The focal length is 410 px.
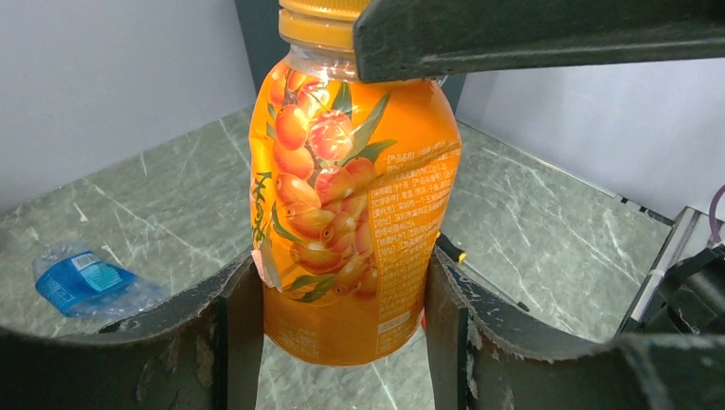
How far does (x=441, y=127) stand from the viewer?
10.6cm

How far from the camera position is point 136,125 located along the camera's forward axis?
659 mm

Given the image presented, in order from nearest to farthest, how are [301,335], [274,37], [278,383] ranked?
[301,335] < [278,383] < [274,37]

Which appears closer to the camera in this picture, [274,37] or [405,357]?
[405,357]

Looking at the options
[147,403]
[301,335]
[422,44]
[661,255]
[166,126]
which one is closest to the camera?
[147,403]

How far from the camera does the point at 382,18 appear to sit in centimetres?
7.8

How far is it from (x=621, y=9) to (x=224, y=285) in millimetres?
104

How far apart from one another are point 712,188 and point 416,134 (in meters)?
0.705

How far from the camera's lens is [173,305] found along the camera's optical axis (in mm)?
89

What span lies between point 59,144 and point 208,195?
221mm

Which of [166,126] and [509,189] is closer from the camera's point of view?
[509,189]

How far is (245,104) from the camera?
790mm

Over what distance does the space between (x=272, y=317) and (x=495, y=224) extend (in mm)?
515

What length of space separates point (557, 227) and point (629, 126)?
0.680 feet

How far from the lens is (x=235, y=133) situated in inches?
28.71

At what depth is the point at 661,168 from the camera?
0.627 m

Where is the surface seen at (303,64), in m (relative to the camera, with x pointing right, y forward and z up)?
(-0.014, 0.096, 0.033)

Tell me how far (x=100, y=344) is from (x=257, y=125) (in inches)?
2.68

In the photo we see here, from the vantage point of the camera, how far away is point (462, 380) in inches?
3.38

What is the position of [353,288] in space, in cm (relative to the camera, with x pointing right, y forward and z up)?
(-0.3, 11.1, -2.2)

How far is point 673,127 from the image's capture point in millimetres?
587

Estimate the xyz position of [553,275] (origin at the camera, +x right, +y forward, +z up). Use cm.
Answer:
(25.1, 53.0, -9.2)

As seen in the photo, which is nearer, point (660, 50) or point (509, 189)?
point (660, 50)
